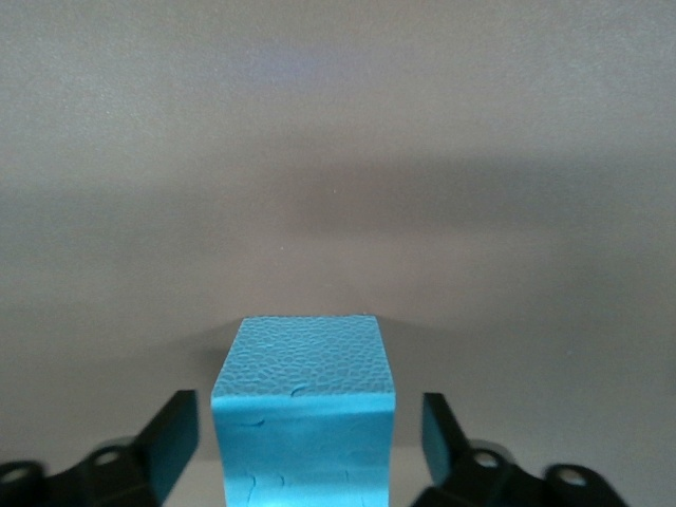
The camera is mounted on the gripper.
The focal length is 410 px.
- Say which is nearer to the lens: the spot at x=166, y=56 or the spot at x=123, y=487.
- Of the spot at x=166, y=56 and the spot at x=123, y=487, the shallower in depth is the spot at x=123, y=487.
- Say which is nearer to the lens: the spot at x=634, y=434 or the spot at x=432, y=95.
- Of the spot at x=634, y=434 and the spot at x=432, y=95, the shallower in depth is the spot at x=432, y=95.
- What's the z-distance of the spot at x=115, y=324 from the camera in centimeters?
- In this image, the depth of the spot at x=115, y=324 is roughly 17.9 cm.
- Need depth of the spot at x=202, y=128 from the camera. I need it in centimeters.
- The photo places the spot at x=202, y=128 at a depth of 15.7 cm.
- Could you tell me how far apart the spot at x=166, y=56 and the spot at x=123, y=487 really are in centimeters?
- Measured in 3D, the distance from the spot at x=166, y=56 to the spot at x=123, y=487 is 13.9 cm.
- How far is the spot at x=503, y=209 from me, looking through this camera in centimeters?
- The spot at x=503, y=209 appears at a camera distance of 17.2 cm.
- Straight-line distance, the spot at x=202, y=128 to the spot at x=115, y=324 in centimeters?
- As the crow flies, the spot at x=202, y=128 to the spot at x=115, y=324 is 9.5 cm.
